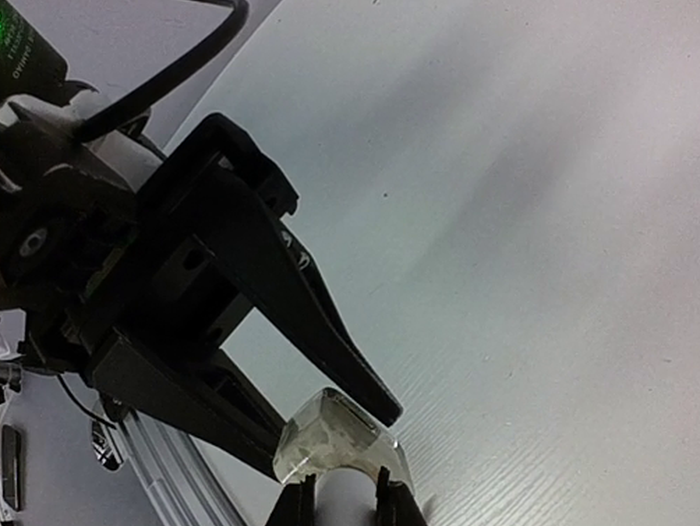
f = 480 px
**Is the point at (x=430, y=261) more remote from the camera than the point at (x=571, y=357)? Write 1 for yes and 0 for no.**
1

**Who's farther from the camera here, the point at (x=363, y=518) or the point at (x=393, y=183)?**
the point at (x=393, y=183)

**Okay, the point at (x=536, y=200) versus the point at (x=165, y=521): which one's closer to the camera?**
the point at (x=536, y=200)

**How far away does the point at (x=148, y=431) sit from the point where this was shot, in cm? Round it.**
~50 cm

